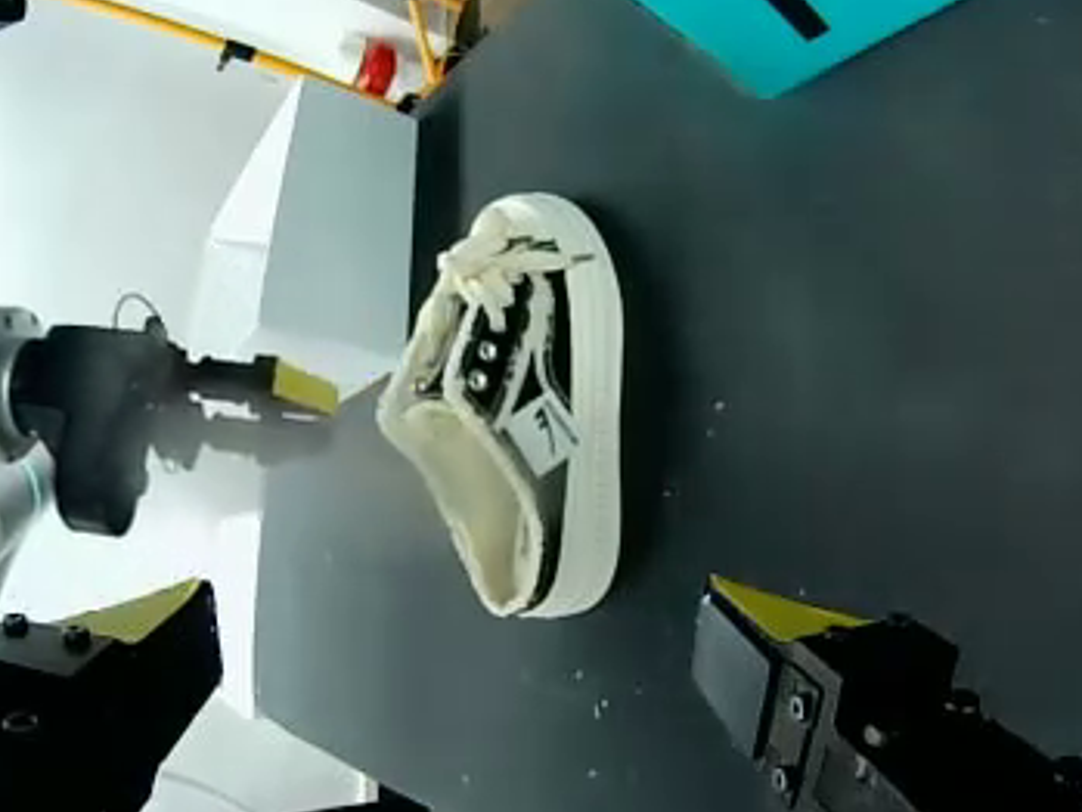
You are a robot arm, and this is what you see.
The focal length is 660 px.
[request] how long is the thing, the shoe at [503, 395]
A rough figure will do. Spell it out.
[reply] twenty-three centimetres
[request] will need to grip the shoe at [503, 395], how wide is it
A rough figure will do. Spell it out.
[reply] thirteen centimetres
